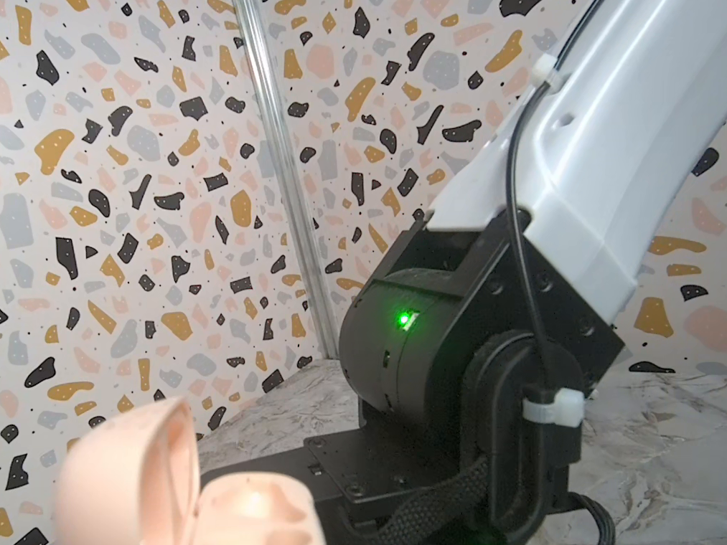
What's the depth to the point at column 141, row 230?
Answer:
0.730 m.
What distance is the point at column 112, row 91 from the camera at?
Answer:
0.710 m.
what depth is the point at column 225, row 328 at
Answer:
0.855 m.
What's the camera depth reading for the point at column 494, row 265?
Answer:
0.160 m.
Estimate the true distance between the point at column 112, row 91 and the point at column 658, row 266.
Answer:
0.807 m.
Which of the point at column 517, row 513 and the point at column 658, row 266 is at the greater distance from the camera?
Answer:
The point at column 658, row 266.
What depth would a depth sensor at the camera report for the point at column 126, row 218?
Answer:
0.711 m.
